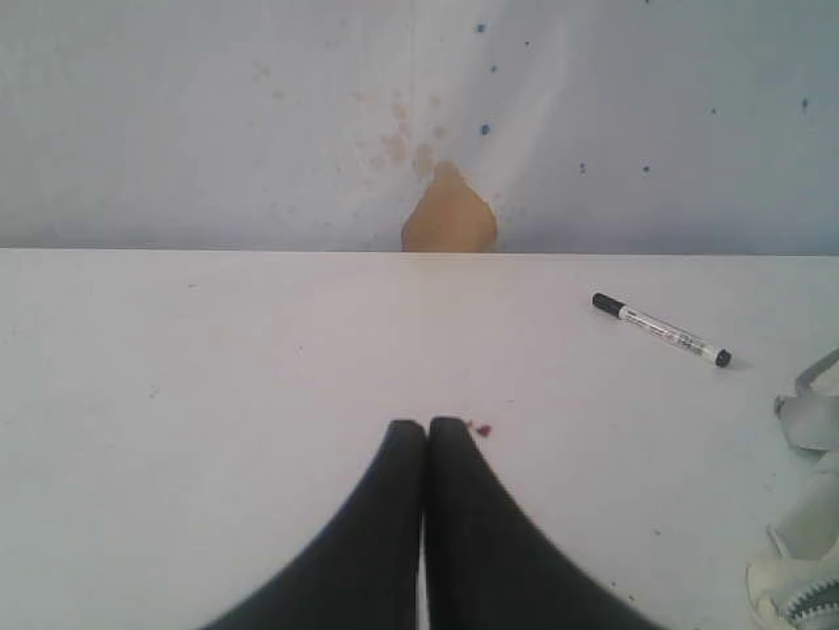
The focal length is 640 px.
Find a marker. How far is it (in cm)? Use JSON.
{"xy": [669, 334], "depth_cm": 55.9}
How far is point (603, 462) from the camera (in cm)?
41.1
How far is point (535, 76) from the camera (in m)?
0.67
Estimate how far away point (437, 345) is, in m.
0.54
